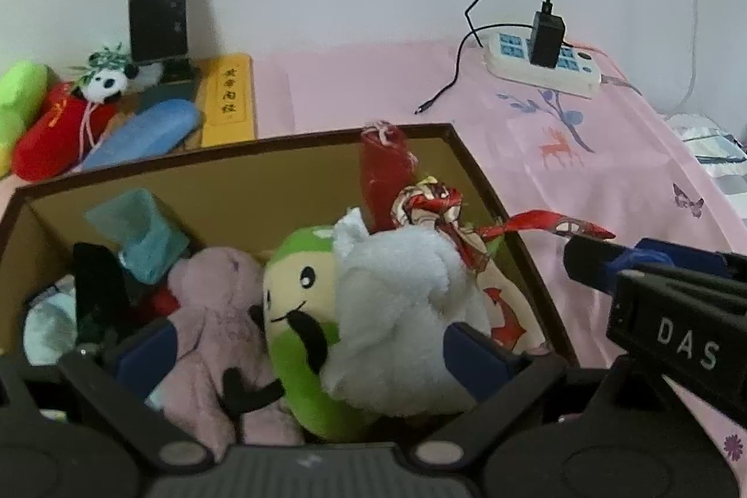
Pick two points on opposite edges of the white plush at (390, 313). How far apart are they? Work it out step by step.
True span ≈ 6.7 cm
Endpoints: (336, 308), (490, 323)
Span in pixels = √((490 - 336)² + (323 - 308)²) = 155 px
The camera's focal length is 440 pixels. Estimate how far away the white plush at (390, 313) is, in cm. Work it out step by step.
Depth = focal length × true span / span in pixels = 440 × 6.7 / 155 = 19.0 cm
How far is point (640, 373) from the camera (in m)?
0.072
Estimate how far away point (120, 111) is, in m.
0.484
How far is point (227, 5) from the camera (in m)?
0.510
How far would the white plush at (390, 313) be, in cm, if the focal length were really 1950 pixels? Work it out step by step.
Depth = focal length × true span / span in pixels = 1950 × 6.7 / 155 = 84.3 cm
